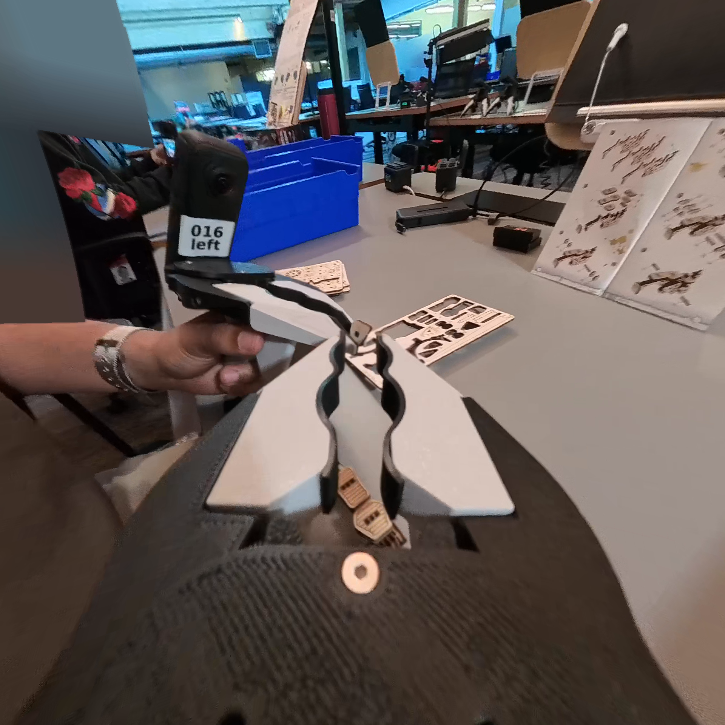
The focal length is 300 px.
measured depth of the cut-out sheet located at (x=451, y=325) = 13 in
shallower of the spot at (x=651, y=327) and the spot at (x=198, y=176) = the spot at (x=198, y=176)
the spot at (x=167, y=85) distance from viewpoint = 186 in
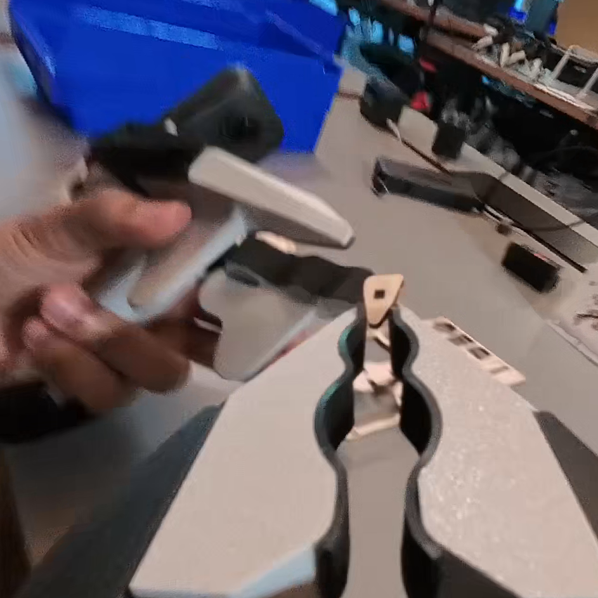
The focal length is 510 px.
measured depth of the spot at (x=30, y=522) = 9 in
shallower of the spot at (x=521, y=405) and the spot at (x=510, y=108) = the spot at (x=521, y=405)
the spot at (x=522, y=368) distance from viewpoint = 15 in
